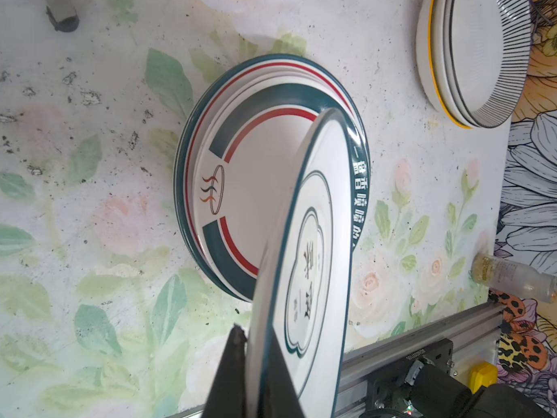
[request] Which one is closer up, the yellow-edged plate at column 426, row 61 or pixel column 151, row 381?
[reply] pixel column 151, row 381
[request] Quick one: depth of pixel column 259, row 378 in inches? Just the number.
[reply] 2.9
[request] From the camera's point of view, how much farther is pixel column 510, row 168 than pixel column 228, row 313 in inches? Just the number.
[reply] 13.5
[request] What's the distance to pixel column 153, row 110 from the camera position in inches? Just the number.
[reply] 7.6
[request] I'd like the distance from the camera to pixel column 69, row 263. In inches, please. Just the number.
[reply] 7.1
[request] Tell me the distance between the camera and pixel column 417, row 190. In inches, please. Just the number.
[reply] 15.8
